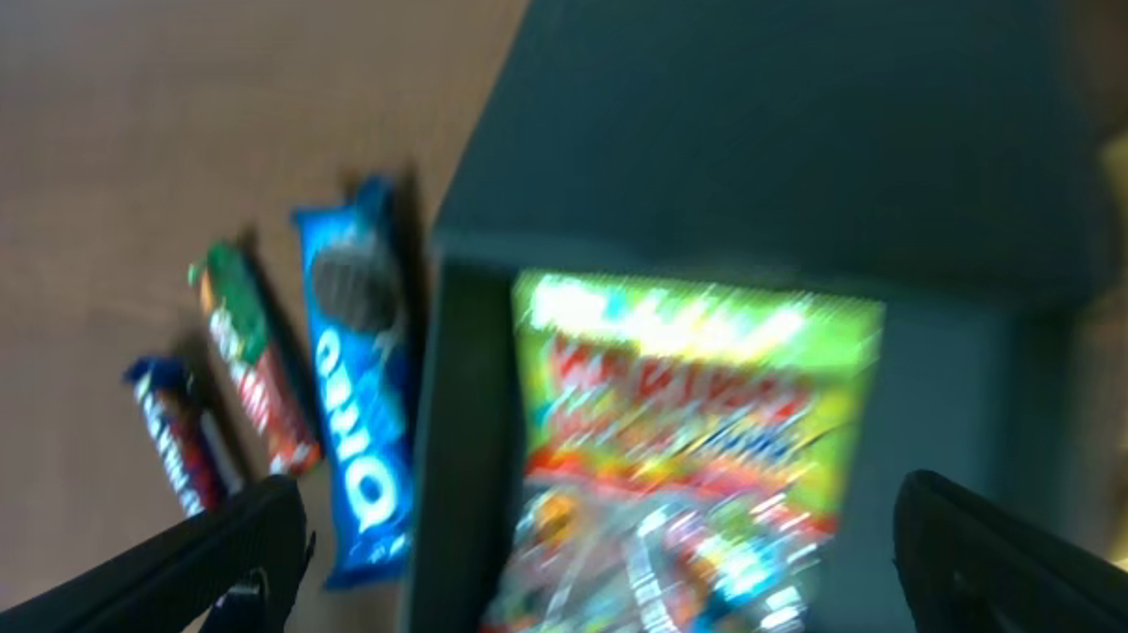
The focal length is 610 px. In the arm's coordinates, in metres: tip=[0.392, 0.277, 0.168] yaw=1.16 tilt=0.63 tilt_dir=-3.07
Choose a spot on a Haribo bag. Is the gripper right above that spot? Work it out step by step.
Haribo bag: pixel (680, 454)
Going straight down, the gripper lands at: (715, 433)
Offset right in the picture ~ -0.014 m
Offset up in the picture ~ -0.008 m
Picture right, in the arm's axes = (cos(yaw), sin(yaw)) = (cos(1.16), sin(1.16)) = (0.399, 0.917)
Picture up, in the arm's axes = (-sin(yaw), cos(yaw)) = (-0.917, 0.399)
Move = offset right * picture right + offset up * picture up = -0.014 * (0.399, 0.917) + (-0.008) * (-0.917, 0.399) = (0.002, -0.016) m
Target = tip + move = (0.392, 0.277) + (0.002, -0.016) = (0.394, 0.261) m
Distance to move = sqrt(0.002**2 + (-0.016)**2) = 0.016 m
Lined up (within 0.02 m)? 0.016 < 0.02, so yes
